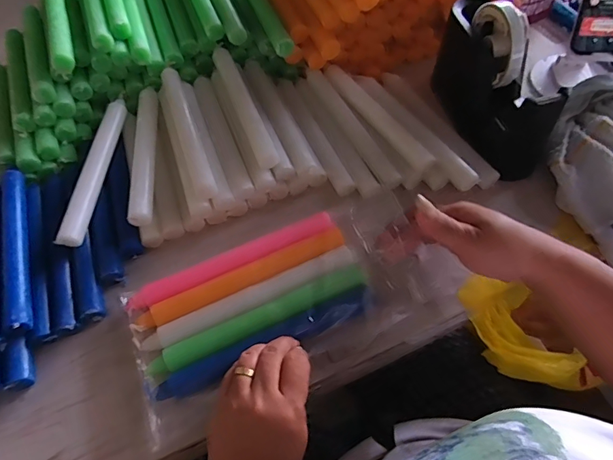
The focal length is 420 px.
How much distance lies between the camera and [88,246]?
430mm

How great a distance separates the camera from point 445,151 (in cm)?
44.6

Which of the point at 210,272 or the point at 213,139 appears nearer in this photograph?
the point at 210,272

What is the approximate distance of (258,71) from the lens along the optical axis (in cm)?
53.7

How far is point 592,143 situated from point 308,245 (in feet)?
1.00

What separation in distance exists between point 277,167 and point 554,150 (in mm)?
288

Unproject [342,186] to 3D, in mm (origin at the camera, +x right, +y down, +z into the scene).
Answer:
(39, -48, 465)

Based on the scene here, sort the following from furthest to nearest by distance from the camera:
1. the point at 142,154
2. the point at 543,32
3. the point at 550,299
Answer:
the point at 543,32 > the point at 142,154 > the point at 550,299

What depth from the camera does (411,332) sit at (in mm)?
386

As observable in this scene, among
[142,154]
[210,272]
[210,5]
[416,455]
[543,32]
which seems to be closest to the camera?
[416,455]

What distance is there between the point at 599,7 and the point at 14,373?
2.198 feet

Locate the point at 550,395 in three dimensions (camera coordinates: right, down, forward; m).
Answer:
(0.273, 0.185, 0.477)

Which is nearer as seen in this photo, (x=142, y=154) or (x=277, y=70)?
(x=142, y=154)

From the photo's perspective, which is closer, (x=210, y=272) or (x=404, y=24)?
(x=210, y=272)

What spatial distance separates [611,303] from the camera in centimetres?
32.4

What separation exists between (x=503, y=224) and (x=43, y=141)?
1.613 ft

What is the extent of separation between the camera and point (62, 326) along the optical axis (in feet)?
1.26

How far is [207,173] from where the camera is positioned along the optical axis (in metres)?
0.43

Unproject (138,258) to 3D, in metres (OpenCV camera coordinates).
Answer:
(-0.175, 0.030, 0.440)

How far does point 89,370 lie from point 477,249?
35.0cm

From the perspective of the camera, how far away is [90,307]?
1.285ft

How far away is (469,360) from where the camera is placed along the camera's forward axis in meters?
0.51

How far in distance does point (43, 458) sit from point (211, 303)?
185 millimetres
